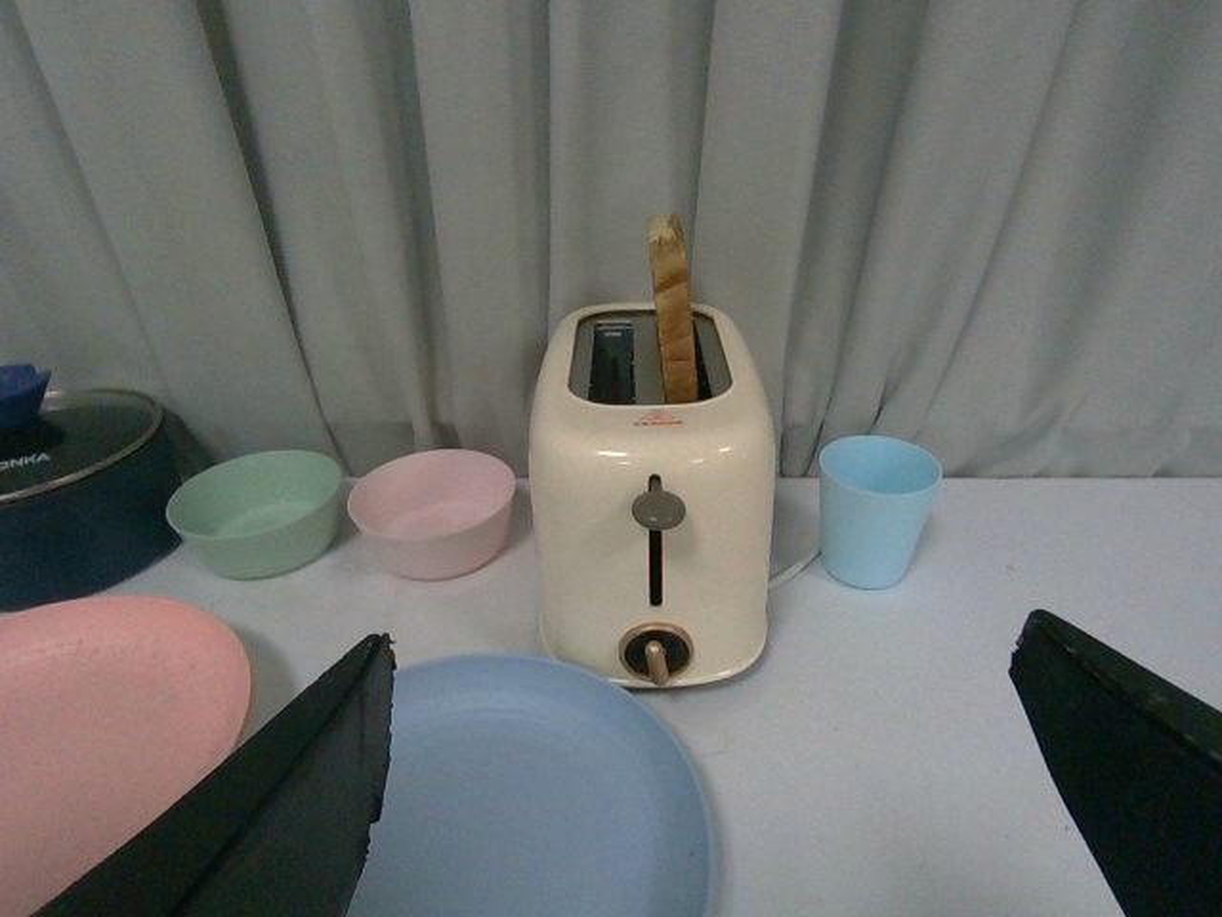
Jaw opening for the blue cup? 6.6 cm
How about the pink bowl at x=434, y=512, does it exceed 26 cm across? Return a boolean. False
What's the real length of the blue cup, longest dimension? 10.3 cm
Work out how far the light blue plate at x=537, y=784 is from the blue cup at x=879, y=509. 25.6 cm
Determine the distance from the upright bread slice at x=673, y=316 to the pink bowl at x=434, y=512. 27.3 cm
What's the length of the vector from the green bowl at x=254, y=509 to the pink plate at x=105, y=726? 20.8 cm
